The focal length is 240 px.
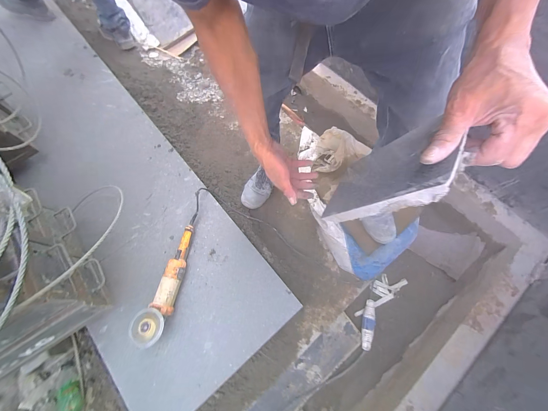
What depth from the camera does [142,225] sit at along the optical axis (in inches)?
37.25

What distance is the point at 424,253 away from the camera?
1228 mm

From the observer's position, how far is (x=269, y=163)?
1.639ft

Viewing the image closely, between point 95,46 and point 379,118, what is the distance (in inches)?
67.53

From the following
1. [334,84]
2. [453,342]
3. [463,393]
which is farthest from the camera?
[334,84]

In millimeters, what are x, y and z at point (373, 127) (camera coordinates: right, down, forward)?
(547, -426, 1302)

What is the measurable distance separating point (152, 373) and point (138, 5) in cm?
216.6

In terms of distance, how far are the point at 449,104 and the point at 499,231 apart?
1.19 m

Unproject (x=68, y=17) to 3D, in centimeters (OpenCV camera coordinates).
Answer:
(-132.4, -121.4, 152.9)

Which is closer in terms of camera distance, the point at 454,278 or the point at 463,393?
the point at 463,393

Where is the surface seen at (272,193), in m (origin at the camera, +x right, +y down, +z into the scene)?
(-0.007, -0.054, 1.104)

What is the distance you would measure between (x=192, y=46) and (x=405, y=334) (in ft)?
6.65

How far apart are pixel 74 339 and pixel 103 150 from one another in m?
0.78

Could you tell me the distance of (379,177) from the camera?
1.097ft

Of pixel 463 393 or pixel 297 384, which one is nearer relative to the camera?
pixel 463 393

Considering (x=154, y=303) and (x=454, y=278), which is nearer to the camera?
(x=154, y=303)

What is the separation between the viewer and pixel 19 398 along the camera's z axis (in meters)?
0.77

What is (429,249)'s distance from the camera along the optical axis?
48.51 inches

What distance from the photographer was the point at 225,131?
4.162 ft

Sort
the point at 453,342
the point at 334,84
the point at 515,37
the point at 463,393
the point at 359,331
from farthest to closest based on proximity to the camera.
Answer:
the point at 334,84 → the point at 359,331 → the point at 453,342 → the point at 463,393 → the point at 515,37

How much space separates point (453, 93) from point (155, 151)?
1142 mm

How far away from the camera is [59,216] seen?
2.746ft

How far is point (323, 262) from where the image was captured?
3.308 feet
